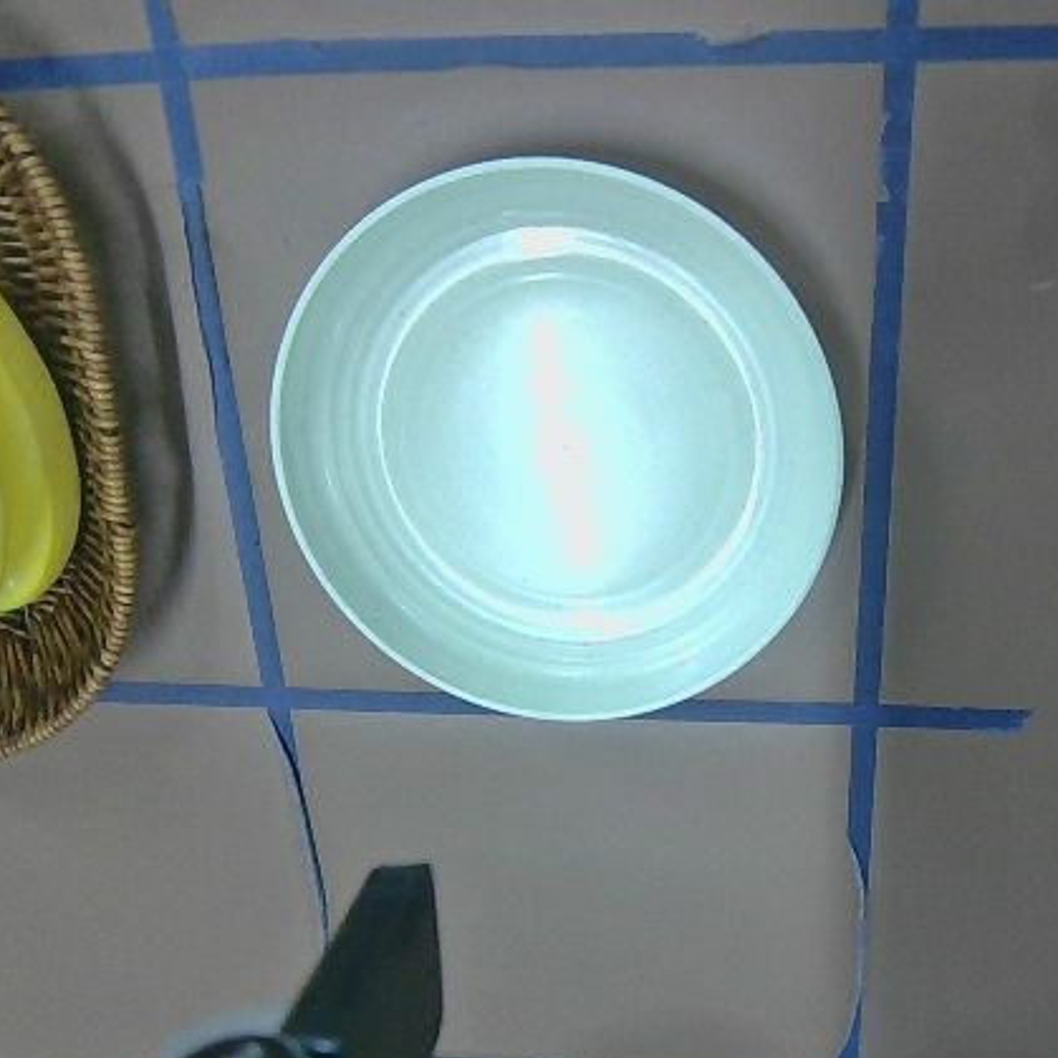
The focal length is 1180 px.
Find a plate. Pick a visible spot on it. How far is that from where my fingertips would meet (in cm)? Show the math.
Where the fingertips would meet: at (788, 889), depth ≈ 15.9 cm
Plate: at (559, 422), depth ≈ 41.4 cm
Forward = object depth − fingertip depth = 41.4 − 15.9 = 25.5 cm
Right of the fingertips ≈ -6.2 cm
Down from the fingertips ≈ -10.2 cm
Straight-line distance = √(forward² + right² + down²) = √(25.5² + (-6.2)² + (-10.2)²) = 28.2 cm
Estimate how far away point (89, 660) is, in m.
0.441
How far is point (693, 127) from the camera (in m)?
0.379
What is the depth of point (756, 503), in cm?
41.5
